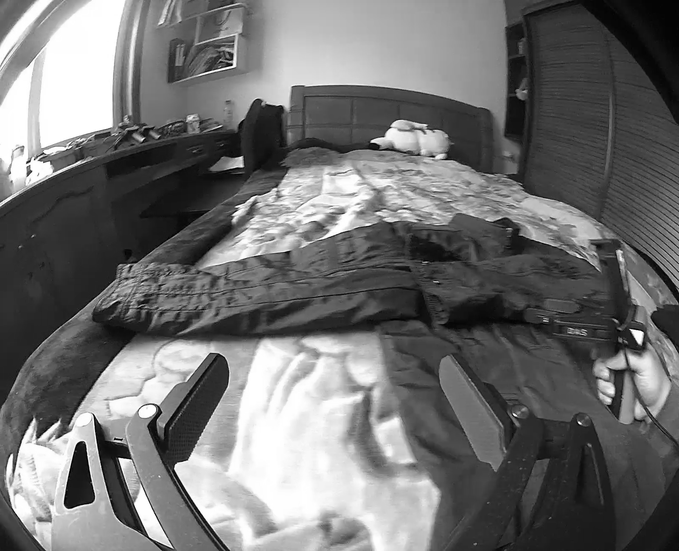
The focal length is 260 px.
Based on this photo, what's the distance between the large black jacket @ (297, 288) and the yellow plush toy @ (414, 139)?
It comes to 136.1 centimetres.
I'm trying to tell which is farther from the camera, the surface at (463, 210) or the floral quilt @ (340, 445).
The surface at (463, 210), I'd say.
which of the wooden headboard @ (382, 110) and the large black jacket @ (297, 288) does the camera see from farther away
That would be the wooden headboard.
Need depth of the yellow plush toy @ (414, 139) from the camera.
I'd estimate 126.2 centimetres.
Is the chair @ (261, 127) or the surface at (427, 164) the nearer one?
The closer one is the chair @ (261, 127).
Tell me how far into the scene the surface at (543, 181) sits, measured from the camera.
Looks like 106.1 centimetres.
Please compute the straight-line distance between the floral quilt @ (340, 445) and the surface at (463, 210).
Approximately 71.0 centimetres.
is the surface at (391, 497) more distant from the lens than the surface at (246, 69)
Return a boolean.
False
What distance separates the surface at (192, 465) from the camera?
13.6 centimetres.
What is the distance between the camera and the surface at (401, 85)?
132.5 centimetres or so.
